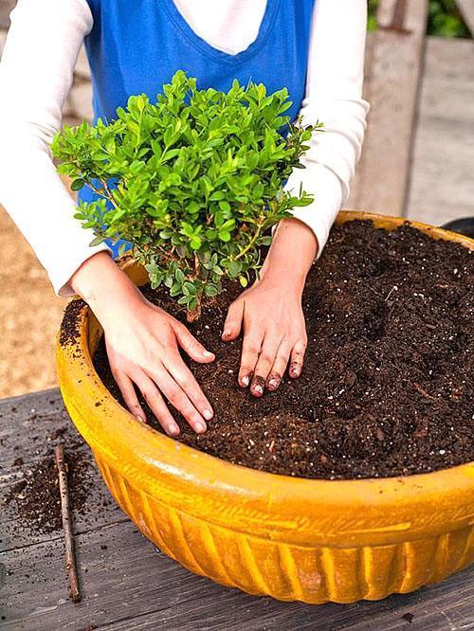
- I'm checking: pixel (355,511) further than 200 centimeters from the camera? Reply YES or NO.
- NO
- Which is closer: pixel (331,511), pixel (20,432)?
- Pixel (331,511)
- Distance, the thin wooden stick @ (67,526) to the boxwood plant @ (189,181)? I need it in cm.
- 38.1 centimeters
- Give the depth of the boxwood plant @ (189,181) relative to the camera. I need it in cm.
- 108.6 centimeters
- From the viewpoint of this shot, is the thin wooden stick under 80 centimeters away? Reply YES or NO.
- NO
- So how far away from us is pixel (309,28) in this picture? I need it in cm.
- 145.2 centimeters
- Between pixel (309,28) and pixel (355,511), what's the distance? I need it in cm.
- 68.2 centimeters
